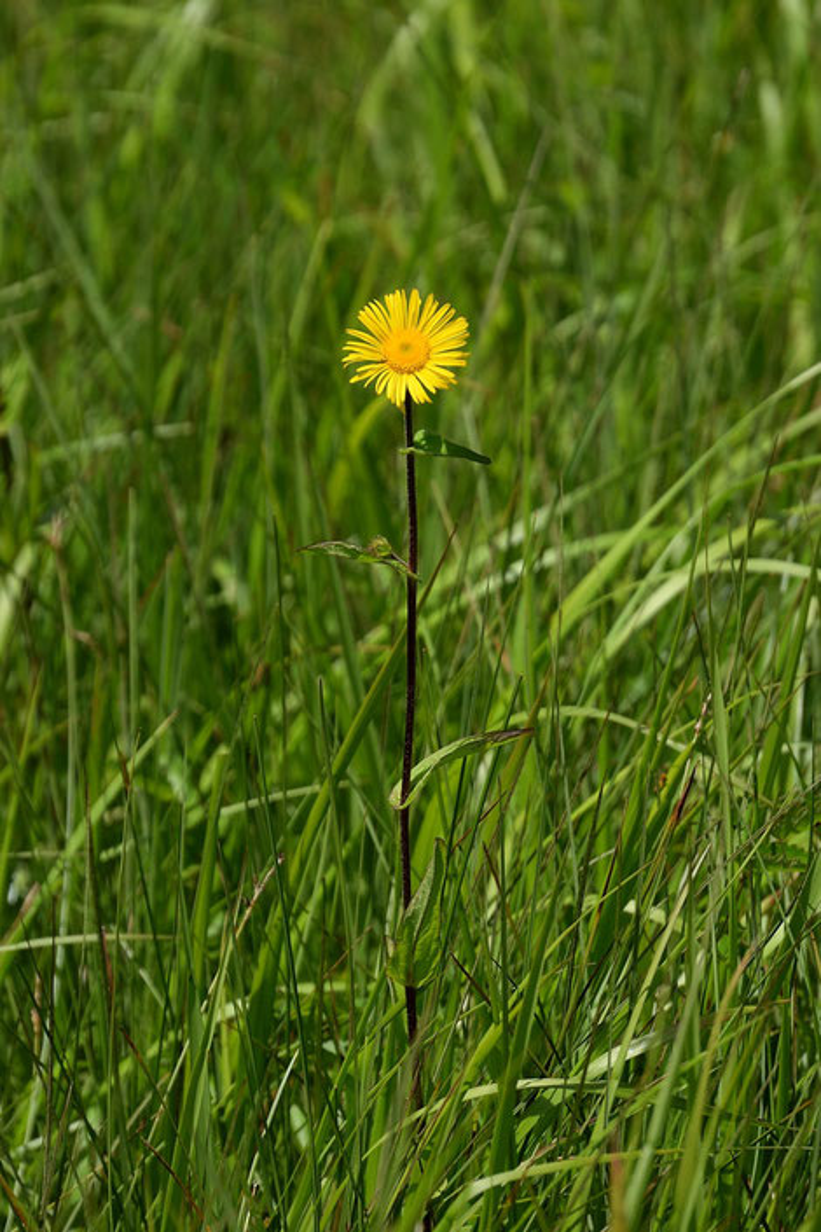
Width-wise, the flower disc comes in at 1.6 inches.
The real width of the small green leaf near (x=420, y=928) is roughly 0.6 inches.
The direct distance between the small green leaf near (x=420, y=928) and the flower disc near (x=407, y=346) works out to 7.5 inches.
